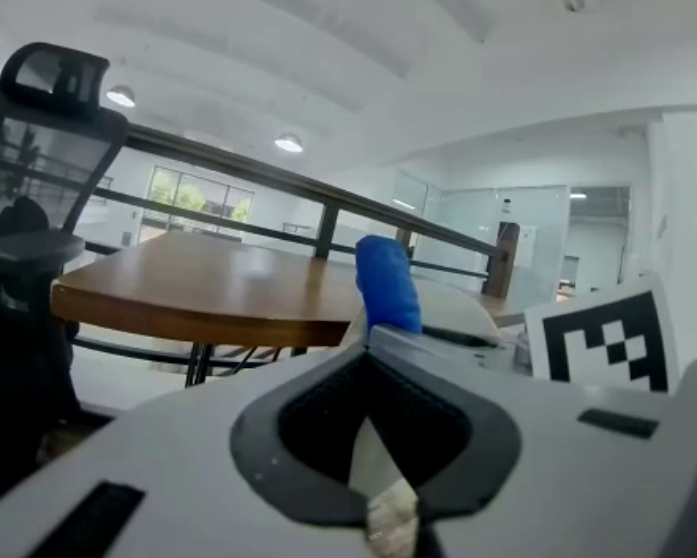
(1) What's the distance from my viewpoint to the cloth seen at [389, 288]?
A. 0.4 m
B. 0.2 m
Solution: B
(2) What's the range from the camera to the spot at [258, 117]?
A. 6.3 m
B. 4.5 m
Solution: B
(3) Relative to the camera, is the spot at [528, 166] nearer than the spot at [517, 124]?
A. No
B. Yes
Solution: A
